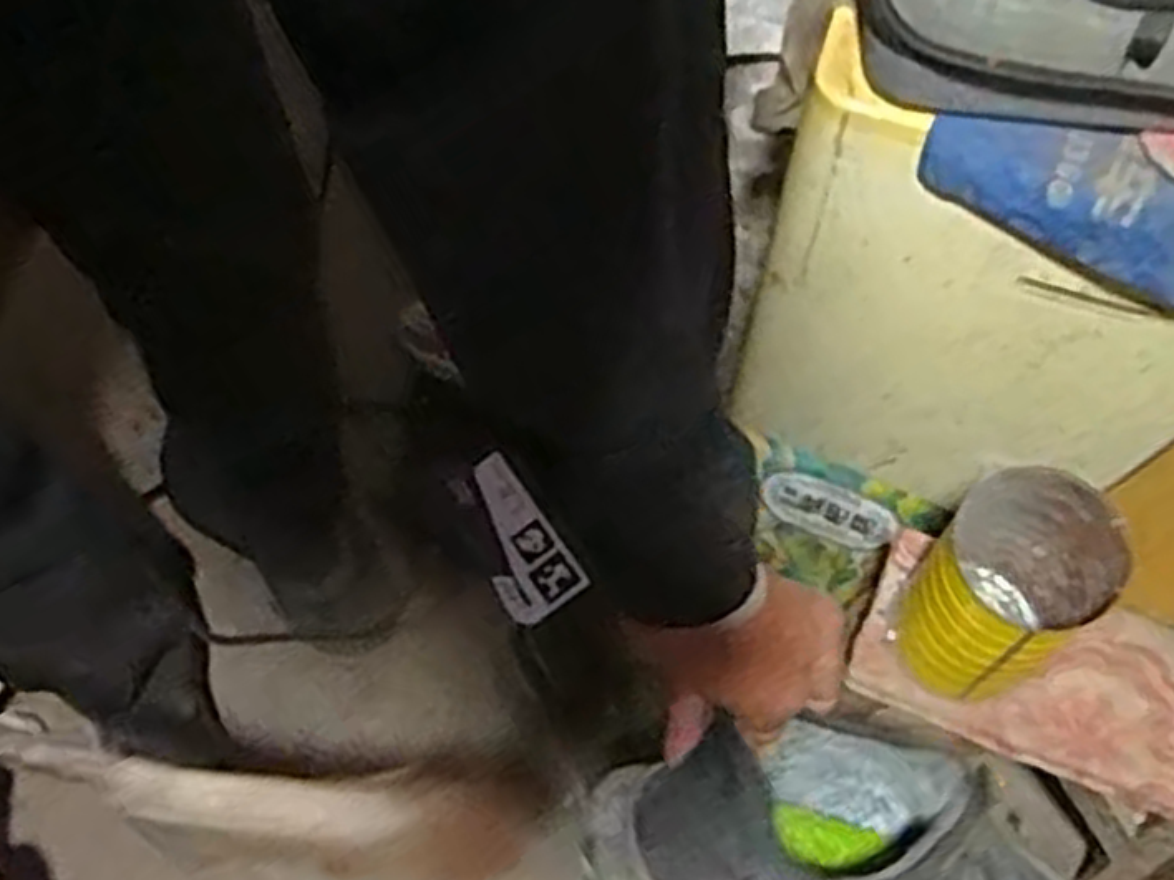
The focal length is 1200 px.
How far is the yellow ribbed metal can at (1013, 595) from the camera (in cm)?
73.8
